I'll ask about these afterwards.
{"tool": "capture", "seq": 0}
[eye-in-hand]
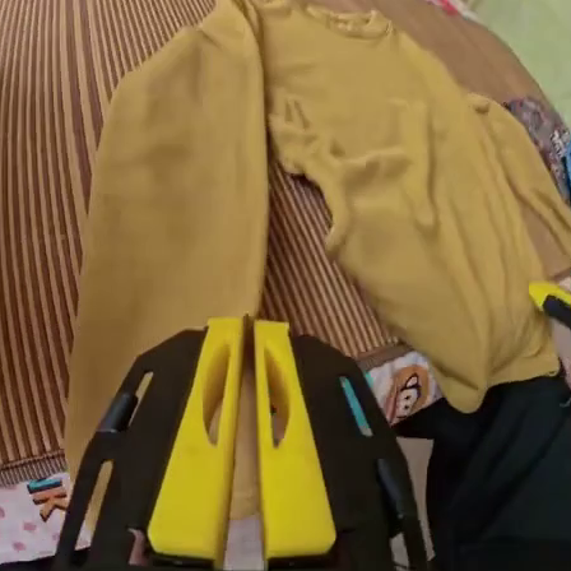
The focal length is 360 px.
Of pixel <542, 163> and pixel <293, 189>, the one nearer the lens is pixel <293, 189>.
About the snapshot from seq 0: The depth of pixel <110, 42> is 41.4 cm.
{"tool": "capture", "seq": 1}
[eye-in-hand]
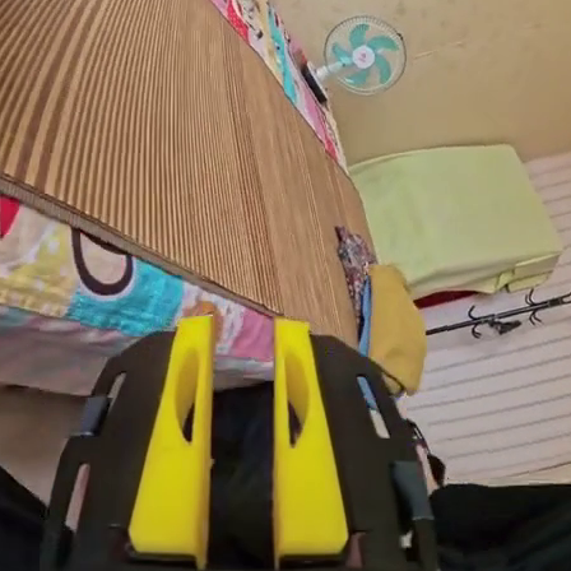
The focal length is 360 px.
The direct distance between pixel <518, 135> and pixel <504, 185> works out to 66.8 cm.
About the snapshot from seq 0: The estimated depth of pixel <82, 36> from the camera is 40.2 cm.
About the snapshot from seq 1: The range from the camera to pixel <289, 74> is 179.1 cm.
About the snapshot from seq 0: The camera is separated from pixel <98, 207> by 29.8 cm.
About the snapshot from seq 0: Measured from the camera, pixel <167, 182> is 33.2 cm away.
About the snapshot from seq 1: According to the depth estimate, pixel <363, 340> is 131.1 cm from the camera.
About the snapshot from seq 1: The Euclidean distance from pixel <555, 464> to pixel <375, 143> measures 363.0 cm.
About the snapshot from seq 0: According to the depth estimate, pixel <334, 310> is 37.7 cm from the camera.
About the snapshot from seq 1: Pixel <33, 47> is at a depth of 35.5 cm.
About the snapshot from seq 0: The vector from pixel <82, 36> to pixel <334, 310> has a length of 52.1 cm.
